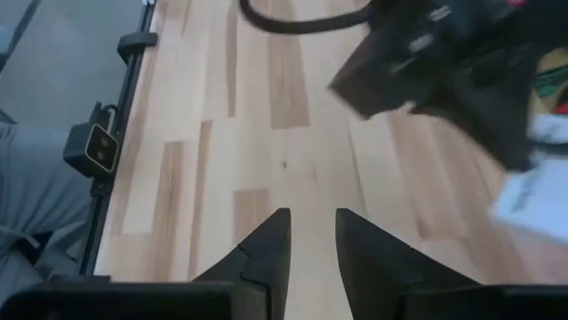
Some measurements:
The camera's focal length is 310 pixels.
* **measured depth of the spot at pixel (172,197) (inches):** 13
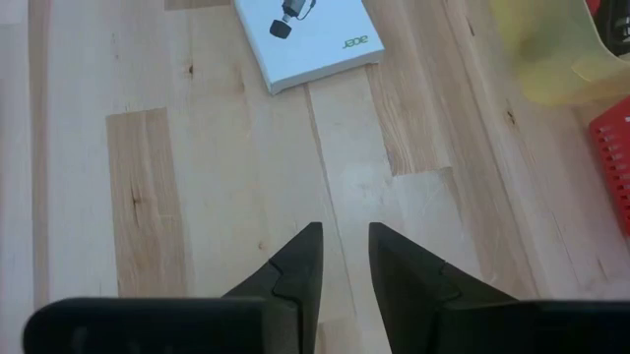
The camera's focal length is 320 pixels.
* **measured depth of the spot at pixel (452,317) (inches):** 2
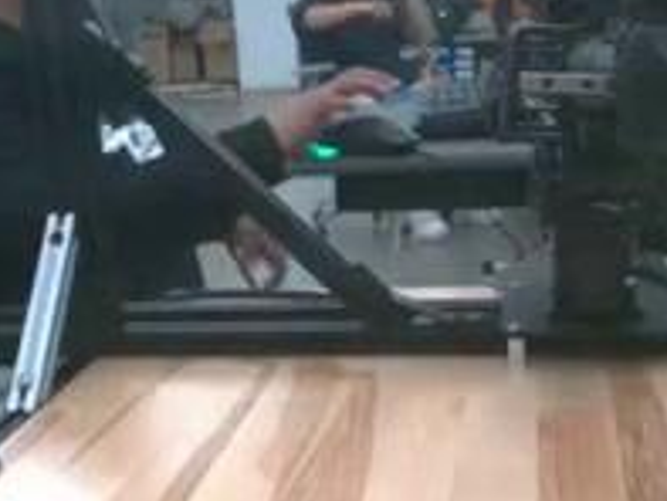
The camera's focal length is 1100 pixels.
* **measured depth of the spot at pixel (655,363) (inches):** 29
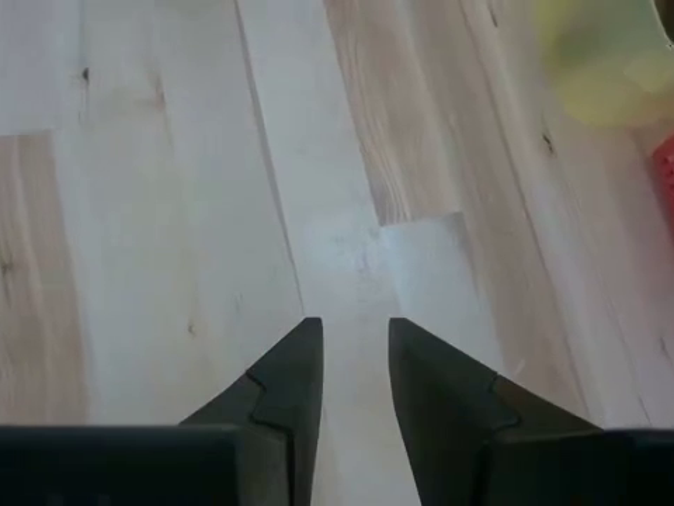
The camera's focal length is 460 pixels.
* **measured depth of the spot at pixel (106,339) (inches):** 7
